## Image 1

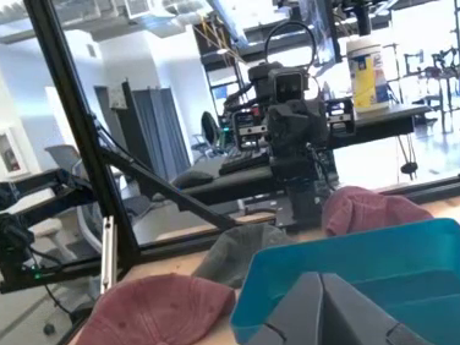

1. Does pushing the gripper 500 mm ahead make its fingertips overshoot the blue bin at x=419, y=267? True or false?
true
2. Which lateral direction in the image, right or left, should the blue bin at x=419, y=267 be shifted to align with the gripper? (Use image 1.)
left
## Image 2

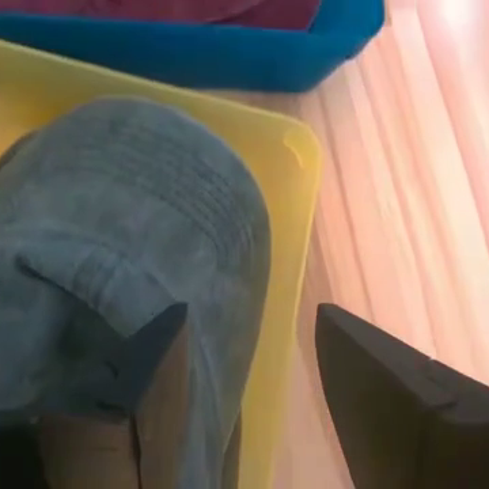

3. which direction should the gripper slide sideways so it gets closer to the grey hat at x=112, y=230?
left
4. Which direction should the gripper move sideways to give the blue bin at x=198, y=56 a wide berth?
right
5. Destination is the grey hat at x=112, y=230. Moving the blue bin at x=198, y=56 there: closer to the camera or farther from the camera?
closer
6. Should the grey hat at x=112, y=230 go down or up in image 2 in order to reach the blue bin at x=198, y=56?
up
